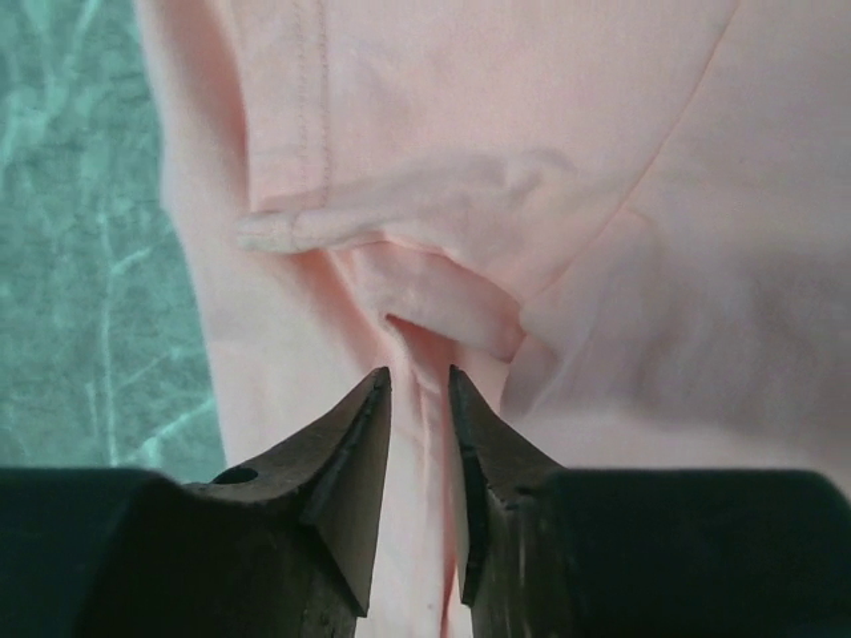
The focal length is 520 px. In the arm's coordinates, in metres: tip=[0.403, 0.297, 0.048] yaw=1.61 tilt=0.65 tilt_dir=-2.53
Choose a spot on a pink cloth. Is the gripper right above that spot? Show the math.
Pink cloth: at (532, 173)
Going straight down, the gripper lands at: (452, 346)
Offset right in the picture ≈ 0.024 m
Offset up in the picture ≈ 0.056 m
Picture right, in the arm's axes = (cos(yaw), sin(yaw)) = (cos(1.61), sin(1.61)) = (-0.039, 0.999)
Picture up, in the arm's axes = (-sin(yaw), cos(yaw)) = (-0.999, -0.039)
Move = offset right × picture right + offset up × picture up = 0.024 × (-0.039, 0.999) + 0.056 × (-0.999, -0.039) = (-0.057, 0.022) m
Target = tip + move = (0.403, 0.297) + (-0.057, 0.022) = (0.346, 0.319) m
Length of the move = √((-0.057)² + 0.022²) = 0.061 m
Lined up (within 0.02 m)? 0.061 ≥ 0.02, so no
